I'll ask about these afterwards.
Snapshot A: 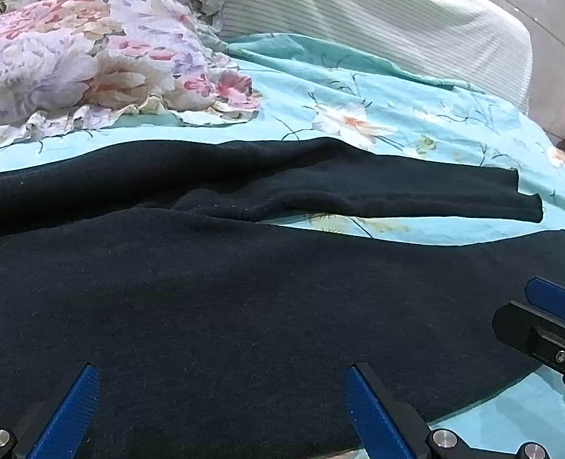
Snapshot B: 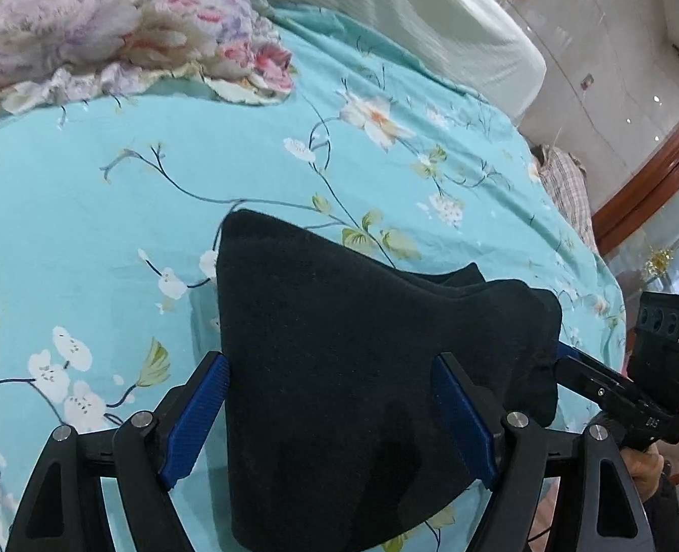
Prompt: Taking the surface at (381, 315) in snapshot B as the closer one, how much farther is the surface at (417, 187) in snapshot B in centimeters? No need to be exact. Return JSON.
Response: {"result_cm": 21}

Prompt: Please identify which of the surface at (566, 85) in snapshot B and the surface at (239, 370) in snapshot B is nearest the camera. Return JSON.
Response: {"result": "surface at (239, 370) in snapshot B"}

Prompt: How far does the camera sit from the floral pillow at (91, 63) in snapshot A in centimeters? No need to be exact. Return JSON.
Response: {"result_cm": 33}

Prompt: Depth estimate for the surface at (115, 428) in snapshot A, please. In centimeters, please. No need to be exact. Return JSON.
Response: {"result_cm": 11}

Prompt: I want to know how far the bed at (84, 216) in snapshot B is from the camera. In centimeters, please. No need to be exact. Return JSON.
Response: {"result_cm": 15}

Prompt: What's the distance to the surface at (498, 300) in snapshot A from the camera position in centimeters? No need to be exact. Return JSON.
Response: {"result_cm": 23}

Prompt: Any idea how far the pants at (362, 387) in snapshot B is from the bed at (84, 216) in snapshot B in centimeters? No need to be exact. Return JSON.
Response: {"result_cm": 19}

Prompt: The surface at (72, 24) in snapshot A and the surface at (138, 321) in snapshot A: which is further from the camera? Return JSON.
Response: {"result": "surface at (72, 24) in snapshot A"}

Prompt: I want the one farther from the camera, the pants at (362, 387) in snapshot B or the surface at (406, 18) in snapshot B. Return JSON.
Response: {"result": "surface at (406, 18) in snapshot B"}

